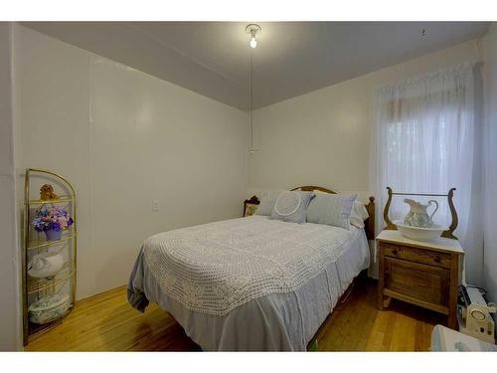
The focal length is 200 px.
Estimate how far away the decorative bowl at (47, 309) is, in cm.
155.7
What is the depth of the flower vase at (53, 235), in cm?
155.6
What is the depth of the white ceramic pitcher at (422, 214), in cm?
174.4
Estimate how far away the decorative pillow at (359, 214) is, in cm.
213.1
